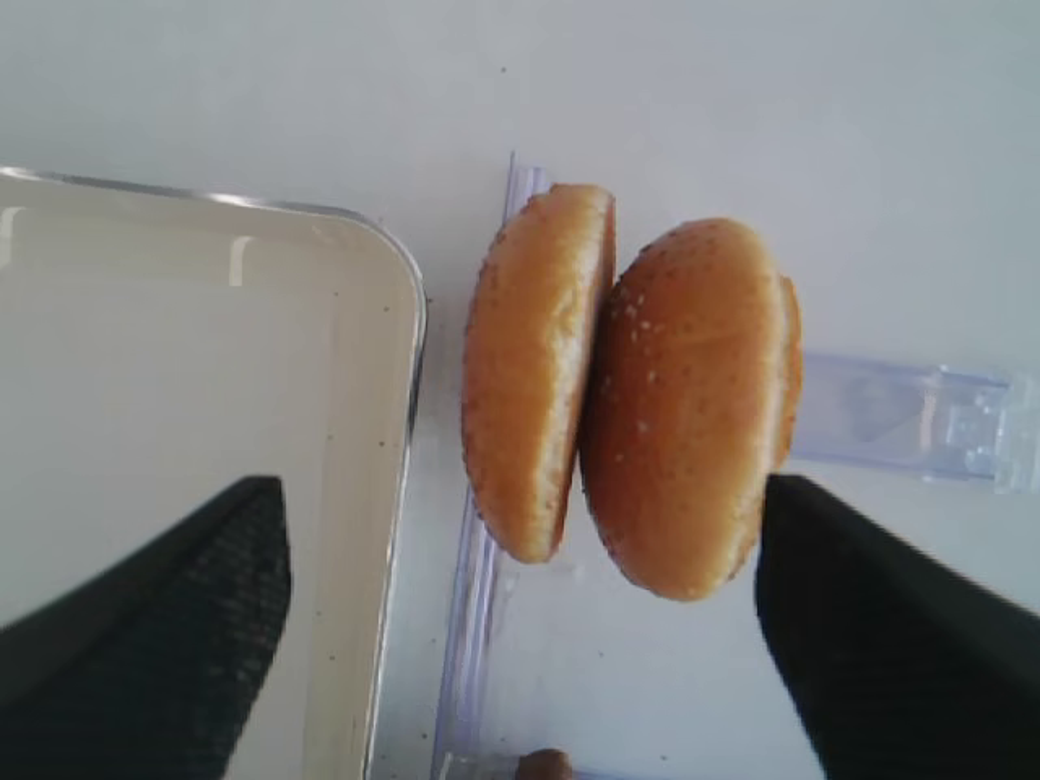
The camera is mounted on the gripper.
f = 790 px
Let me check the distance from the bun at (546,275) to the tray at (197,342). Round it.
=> 0.14 metres
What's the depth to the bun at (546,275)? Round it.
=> 0.16 metres
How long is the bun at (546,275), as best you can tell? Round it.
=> 0.08 metres
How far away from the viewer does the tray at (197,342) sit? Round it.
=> 0.25 metres
